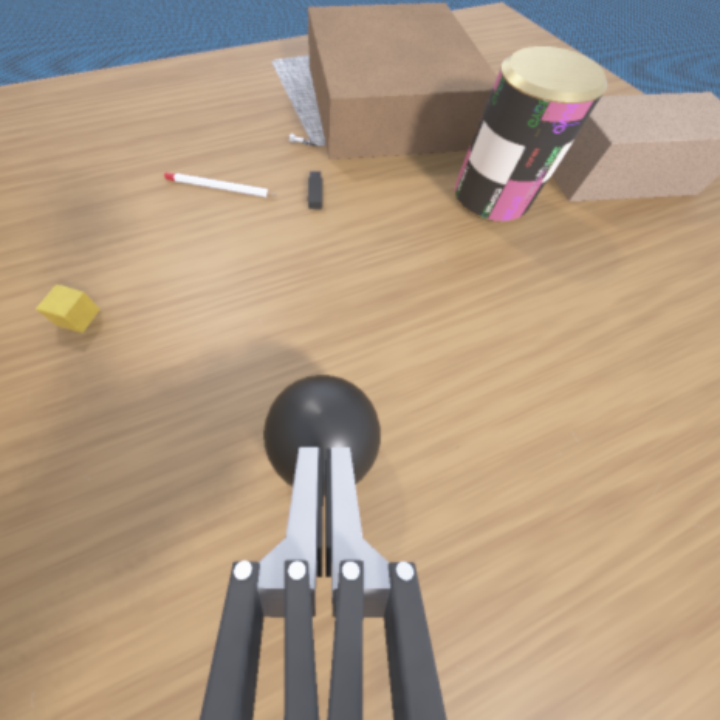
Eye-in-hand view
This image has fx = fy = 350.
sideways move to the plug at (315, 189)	1.0 centimeters left
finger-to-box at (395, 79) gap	36.9 centimeters
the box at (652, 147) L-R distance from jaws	28.3 centimeters right
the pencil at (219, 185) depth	34.1 centimeters
